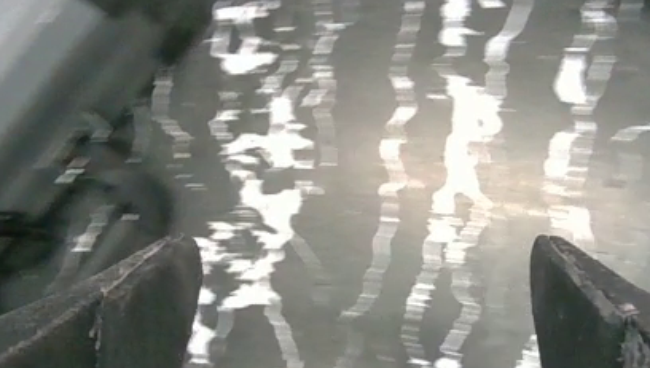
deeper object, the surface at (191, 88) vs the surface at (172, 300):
the surface at (191, 88)
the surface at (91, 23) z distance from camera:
12.2 inches
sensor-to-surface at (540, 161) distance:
14.4 inches
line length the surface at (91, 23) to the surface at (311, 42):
4.8 inches
